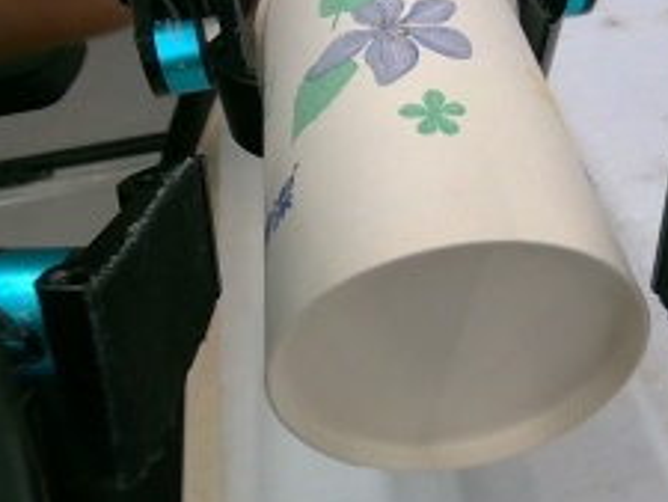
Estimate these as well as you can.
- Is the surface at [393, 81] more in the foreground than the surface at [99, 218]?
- yes
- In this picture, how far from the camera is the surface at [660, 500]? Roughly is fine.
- approximately 0.18 metres
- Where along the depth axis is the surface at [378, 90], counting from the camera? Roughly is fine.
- approximately 0.09 metres
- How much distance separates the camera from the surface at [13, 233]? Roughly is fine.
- approximately 1.27 metres
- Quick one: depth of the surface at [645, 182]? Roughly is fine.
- approximately 0.27 metres
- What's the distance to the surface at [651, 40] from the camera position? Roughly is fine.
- approximately 0.35 metres
